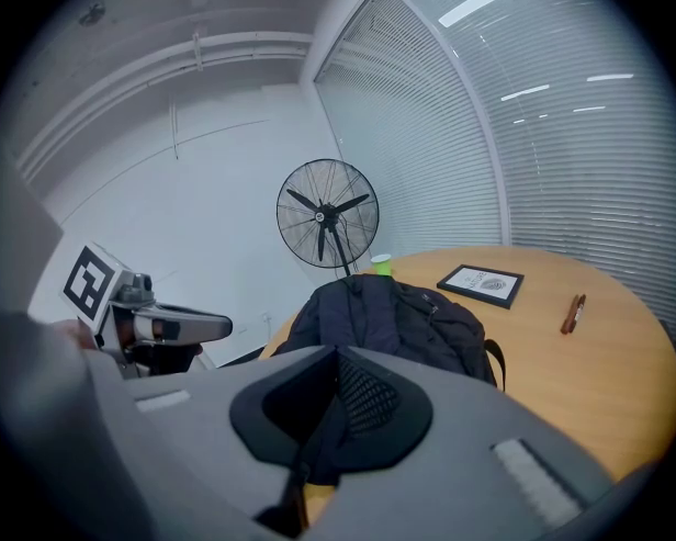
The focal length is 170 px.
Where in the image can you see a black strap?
[319, 455]

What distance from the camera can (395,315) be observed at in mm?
338

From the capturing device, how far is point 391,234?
3.868 ft

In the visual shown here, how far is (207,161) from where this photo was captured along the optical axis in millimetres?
1023

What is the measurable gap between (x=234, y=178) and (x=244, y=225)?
41.2cm

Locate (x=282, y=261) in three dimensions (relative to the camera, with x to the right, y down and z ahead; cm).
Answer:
(-48.9, -7.7, 141.9)

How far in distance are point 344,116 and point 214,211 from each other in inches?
50.98

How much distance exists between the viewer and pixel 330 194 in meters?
1.069

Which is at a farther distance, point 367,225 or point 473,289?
point 367,225

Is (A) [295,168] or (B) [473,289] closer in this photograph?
(B) [473,289]

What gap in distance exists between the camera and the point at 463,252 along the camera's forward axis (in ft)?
1.874

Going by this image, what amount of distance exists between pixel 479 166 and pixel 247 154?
5.205 feet

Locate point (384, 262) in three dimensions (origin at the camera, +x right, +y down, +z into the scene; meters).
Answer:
(0.163, -0.027, 0.567)

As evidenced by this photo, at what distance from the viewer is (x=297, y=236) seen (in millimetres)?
1205

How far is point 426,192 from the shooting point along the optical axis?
0.801m

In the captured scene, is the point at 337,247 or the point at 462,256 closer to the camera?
the point at 462,256

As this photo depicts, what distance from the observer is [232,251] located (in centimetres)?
125.9

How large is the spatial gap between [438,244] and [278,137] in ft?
4.949
